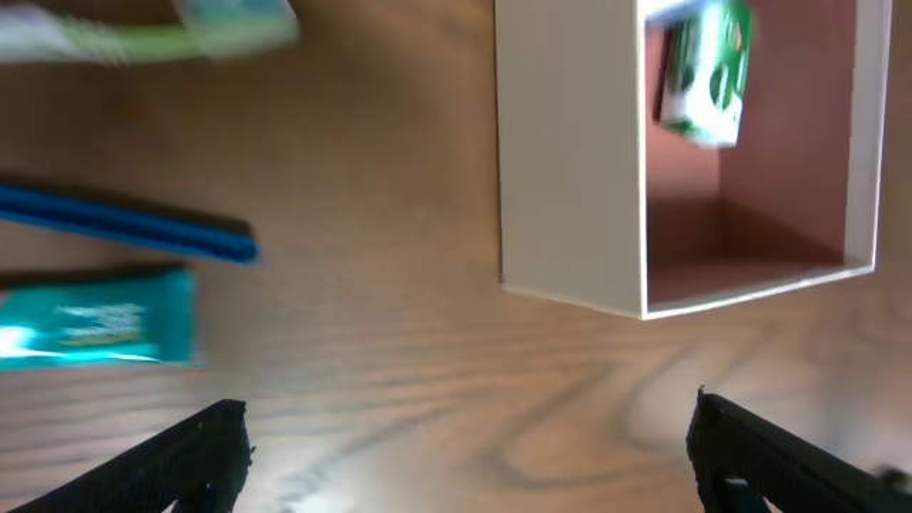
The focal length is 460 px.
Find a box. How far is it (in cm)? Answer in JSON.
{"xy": [572, 157], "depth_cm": 18.9}
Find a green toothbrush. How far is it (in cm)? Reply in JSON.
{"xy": [157, 33], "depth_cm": 16.4}
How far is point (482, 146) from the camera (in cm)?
23.6
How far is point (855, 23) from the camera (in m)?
0.251
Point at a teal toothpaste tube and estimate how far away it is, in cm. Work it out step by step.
Location: (93, 321)
Endpoints: (95, 278), (99, 363)
Apparent size = sqrt((99 - 95)**2 + (363 - 278)**2) = 85 px
Actual size ~ 2.9 cm
Depth = focal length * actual size / apparent size = 460 * 2.9 / 85 = 15.7 cm
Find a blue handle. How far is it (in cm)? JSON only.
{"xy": [128, 225], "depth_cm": 16.1}
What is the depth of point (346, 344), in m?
0.209
